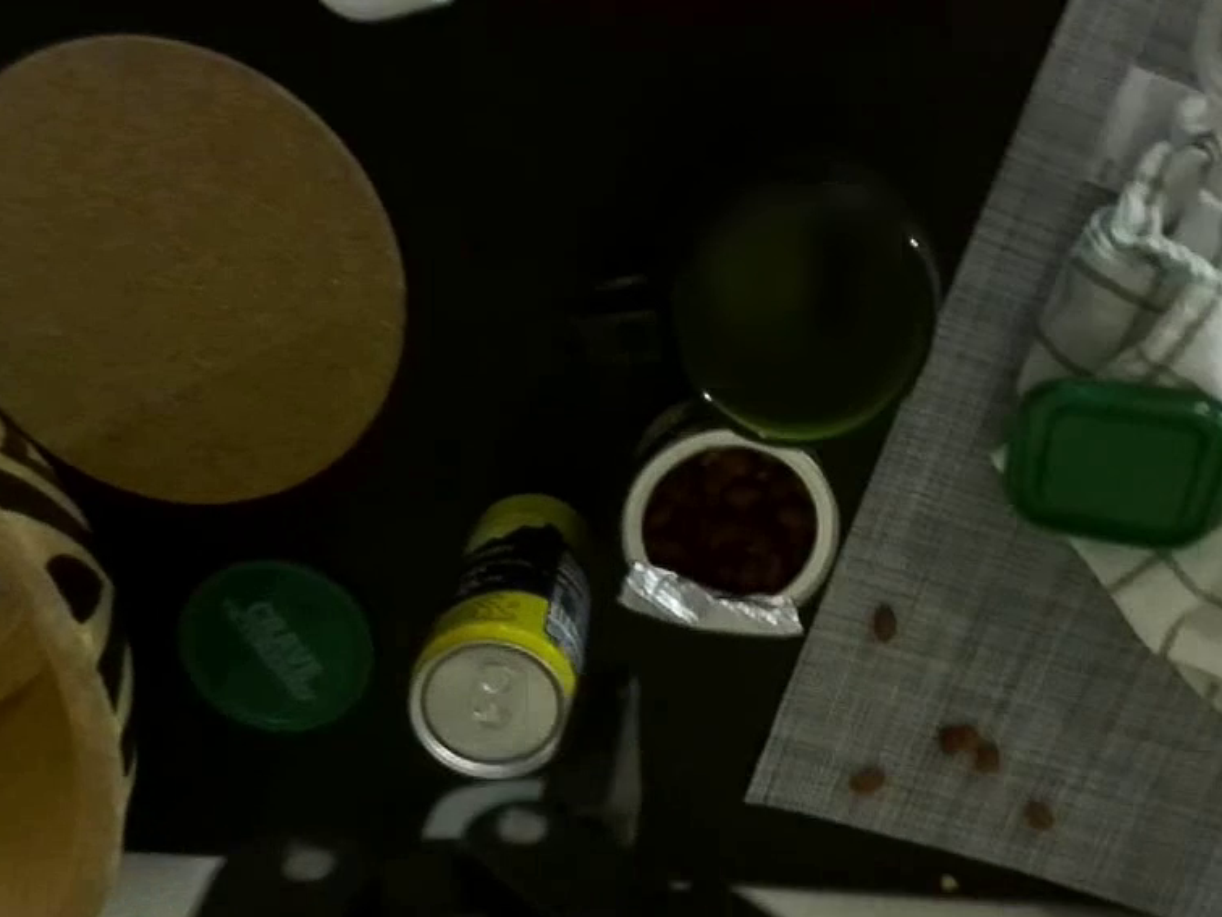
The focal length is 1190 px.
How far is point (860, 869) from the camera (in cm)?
62.5
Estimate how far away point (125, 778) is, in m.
0.40
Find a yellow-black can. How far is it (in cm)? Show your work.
Position in the image: (500, 660)
Opposite edges: (444, 612), (582, 663)
Span in the image = √((582 − 444)² + (663 − 612)²) = 147 px
Actual span ≈ 5.0 cm
Depth = focal length × actual span / span in the image = 1190 × 5.0 / 147 = 40.5 cm
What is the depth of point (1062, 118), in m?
0.47
